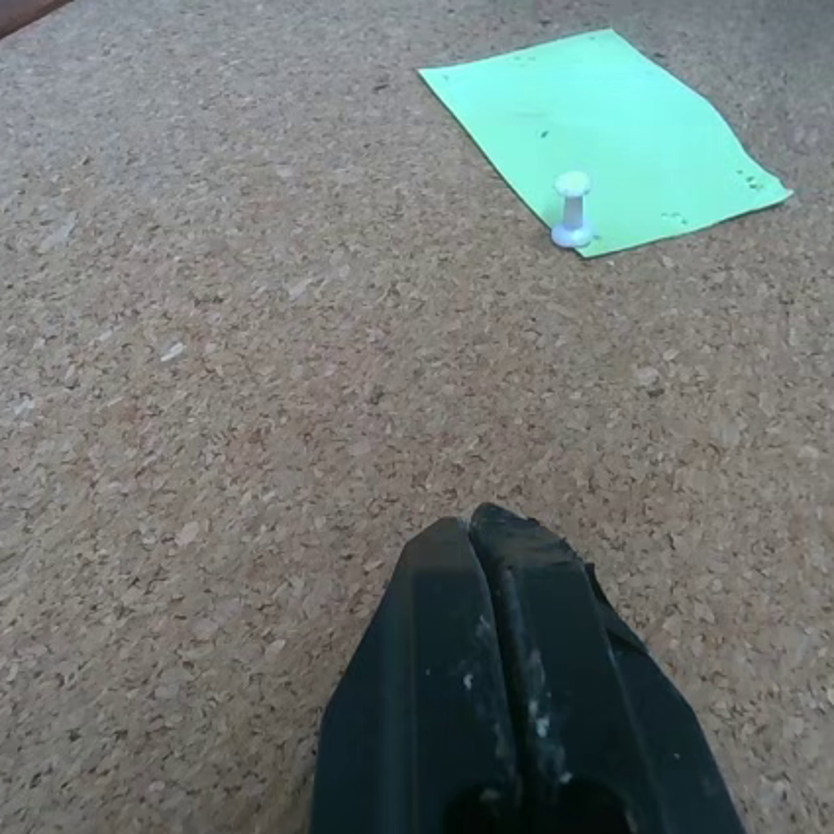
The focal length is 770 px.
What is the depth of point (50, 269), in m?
0.141
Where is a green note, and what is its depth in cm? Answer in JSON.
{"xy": [581, 103], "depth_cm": 17.6}
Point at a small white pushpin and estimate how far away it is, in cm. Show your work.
Pixel: (573, 234)
Edges: (573, 171), (573, 246)
Size in pixels = 246 - 171 = 75 px
Real size ≈ 1.4 cm
Depth = focal length × real size / size in pixels = 770 × 1.4 / 75 = 14.4 cm
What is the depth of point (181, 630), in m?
0.100
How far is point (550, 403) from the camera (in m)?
0.122
